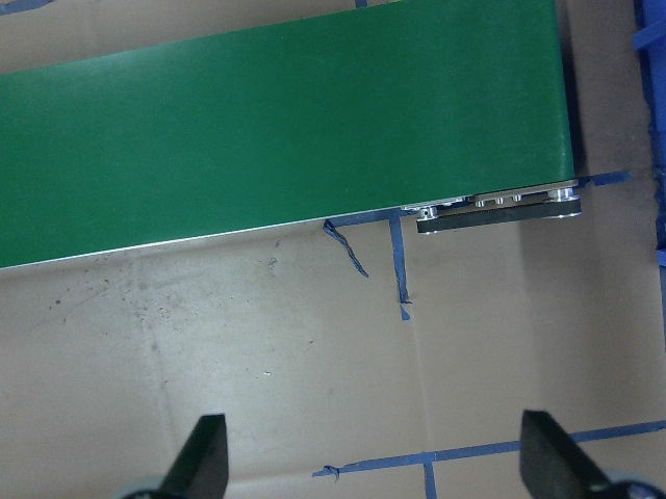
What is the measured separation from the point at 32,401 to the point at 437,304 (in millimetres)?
411

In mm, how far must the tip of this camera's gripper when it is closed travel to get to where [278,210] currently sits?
238

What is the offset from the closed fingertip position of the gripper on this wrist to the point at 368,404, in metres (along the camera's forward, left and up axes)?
(0.304, -0.018, -0.093)

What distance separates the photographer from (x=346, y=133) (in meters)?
0.366

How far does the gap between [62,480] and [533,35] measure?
59.3 centimetres

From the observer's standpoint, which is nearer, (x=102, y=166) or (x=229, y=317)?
(x=102, y=166)

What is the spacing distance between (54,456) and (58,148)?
1.037ft

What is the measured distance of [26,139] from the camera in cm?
37.7

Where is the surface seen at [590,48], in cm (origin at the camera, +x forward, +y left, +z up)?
(42.1, -22.1, 17.4)

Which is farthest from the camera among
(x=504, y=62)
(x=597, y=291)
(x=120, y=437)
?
(x=120, y=437)

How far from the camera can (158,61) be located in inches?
14.43

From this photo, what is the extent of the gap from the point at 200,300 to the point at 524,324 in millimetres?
307

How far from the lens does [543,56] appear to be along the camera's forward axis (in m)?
0.354

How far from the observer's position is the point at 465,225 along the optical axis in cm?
38.6

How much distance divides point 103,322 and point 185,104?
23.4 centimetres

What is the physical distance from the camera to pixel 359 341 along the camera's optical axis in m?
0.457

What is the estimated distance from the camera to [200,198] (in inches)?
14.75

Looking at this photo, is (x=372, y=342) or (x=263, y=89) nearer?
(x=263, y=89)

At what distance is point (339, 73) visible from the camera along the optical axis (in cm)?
36.2

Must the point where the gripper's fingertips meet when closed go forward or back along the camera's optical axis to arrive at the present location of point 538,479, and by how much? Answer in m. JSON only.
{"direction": "back", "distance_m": 0.027}

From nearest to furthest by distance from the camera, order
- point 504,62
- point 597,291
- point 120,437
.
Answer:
point 504,62 → point 597,291 → point 120,437

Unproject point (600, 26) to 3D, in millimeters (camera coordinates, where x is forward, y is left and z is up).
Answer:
(418, -229, 193)

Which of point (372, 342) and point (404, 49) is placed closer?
point (404, 49)

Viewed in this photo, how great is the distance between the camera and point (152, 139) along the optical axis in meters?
0.373

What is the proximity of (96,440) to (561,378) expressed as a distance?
459 millimetres

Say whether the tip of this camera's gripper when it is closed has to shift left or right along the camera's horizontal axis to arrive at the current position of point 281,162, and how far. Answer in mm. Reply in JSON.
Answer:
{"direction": "left", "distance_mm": 55}

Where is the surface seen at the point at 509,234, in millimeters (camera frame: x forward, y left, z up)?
(441, -156, 11)
